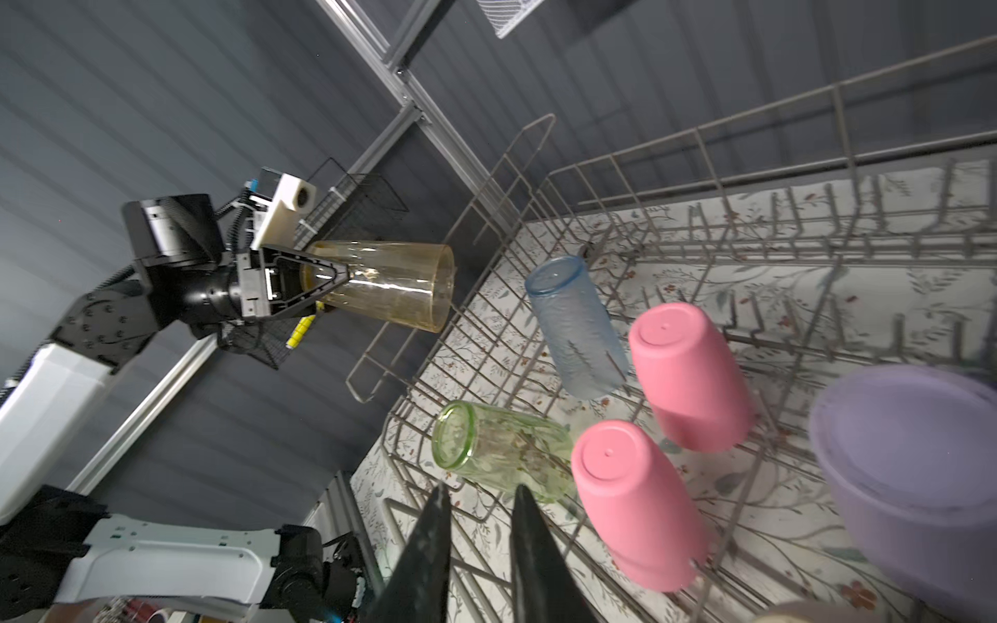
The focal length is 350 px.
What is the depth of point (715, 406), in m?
0.274
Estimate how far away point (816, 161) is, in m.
0.440
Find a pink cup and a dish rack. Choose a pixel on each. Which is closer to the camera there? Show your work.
Pink cup: pixel (638, 504), depth ≈ 23.2 cm
Dish rack: pixel (836, 262), depth ≈ 35.4 cm
Depths: 23.2 < 35.4
Closer to the camera: pink cup
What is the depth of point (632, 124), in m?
0.556
